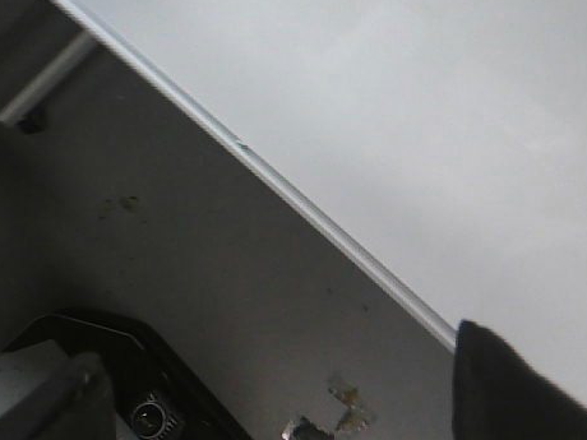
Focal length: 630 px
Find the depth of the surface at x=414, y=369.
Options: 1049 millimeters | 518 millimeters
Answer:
1049 millimeters
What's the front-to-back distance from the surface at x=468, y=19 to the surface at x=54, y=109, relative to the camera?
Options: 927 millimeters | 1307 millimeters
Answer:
927 millimeters
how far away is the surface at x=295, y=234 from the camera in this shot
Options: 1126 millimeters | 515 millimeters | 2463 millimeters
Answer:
1126 millimeters
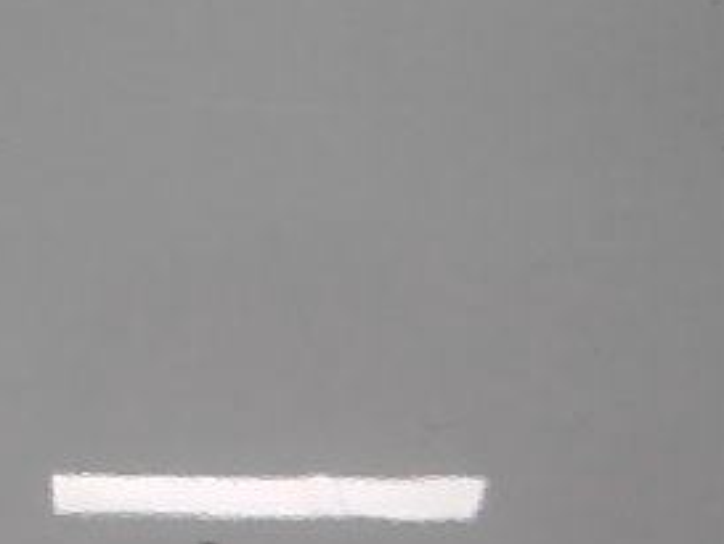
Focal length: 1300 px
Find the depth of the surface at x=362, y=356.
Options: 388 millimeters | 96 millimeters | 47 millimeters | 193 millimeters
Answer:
388 millimeters
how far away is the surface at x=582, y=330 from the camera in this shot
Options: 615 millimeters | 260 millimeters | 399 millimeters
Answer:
399 millimeters
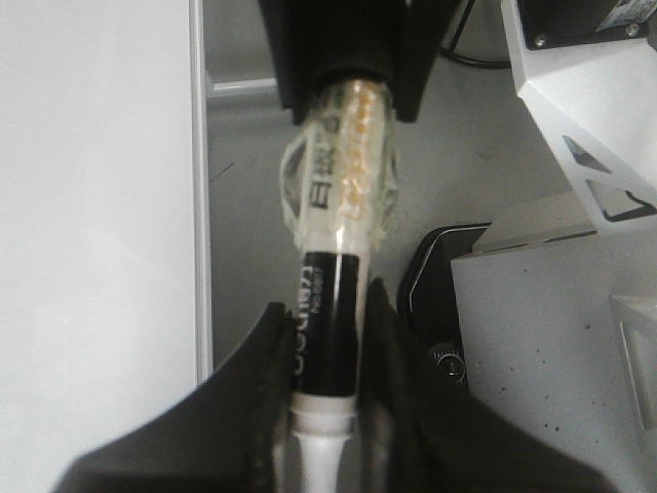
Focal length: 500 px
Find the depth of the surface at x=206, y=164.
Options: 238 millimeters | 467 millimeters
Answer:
467 millimeters
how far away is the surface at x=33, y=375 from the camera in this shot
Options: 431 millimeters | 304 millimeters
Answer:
304 millimeters
